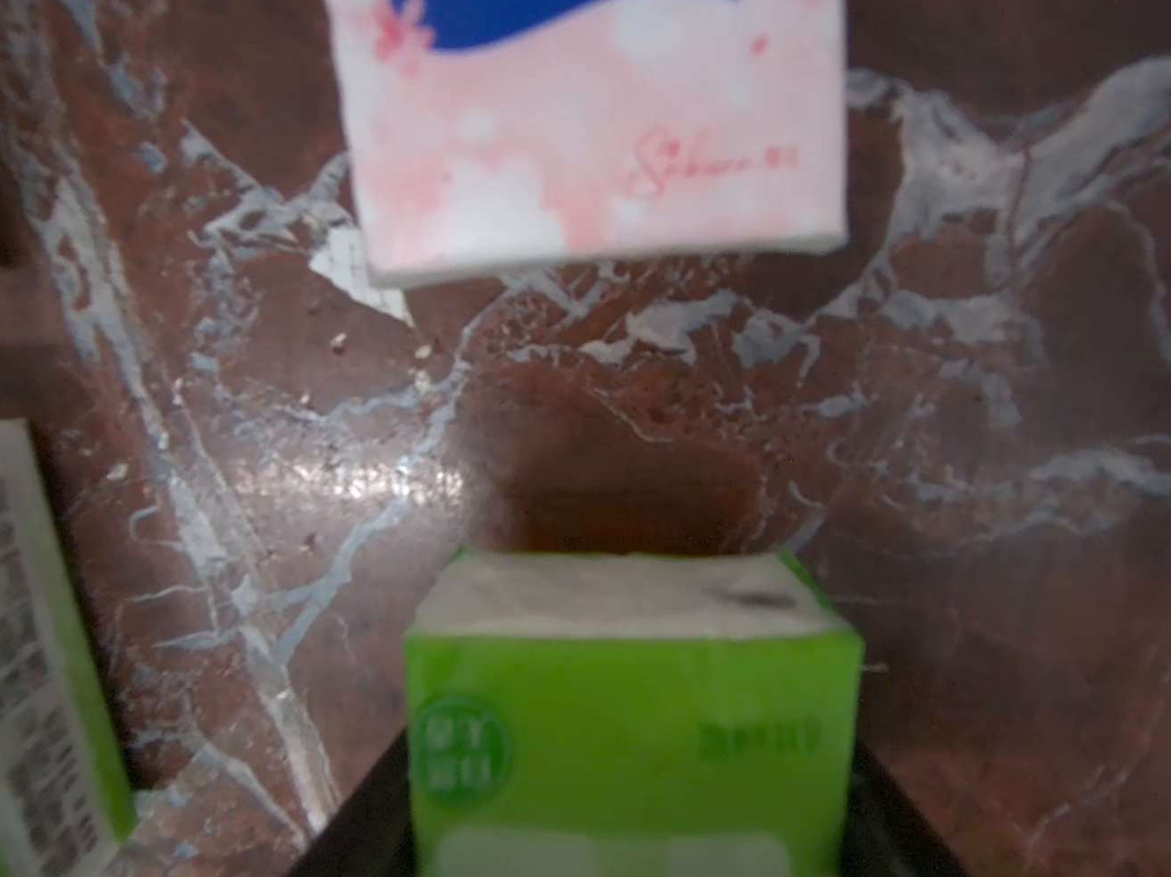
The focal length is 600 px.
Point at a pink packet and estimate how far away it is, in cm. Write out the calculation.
Position in the image: (591, 67)
Opposite edges: (335, 62), (845, 59)
Size in pixels = √((845 - 335)² + (62 - 59)²) = 510 px
True size ≈ 5.0 cm
Depth = focal length · true size / size in pixels = 600 · 5.0 / 510 = 5.9 cm
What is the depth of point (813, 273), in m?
0.091
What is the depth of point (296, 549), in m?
0.103
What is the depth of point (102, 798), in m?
0.106
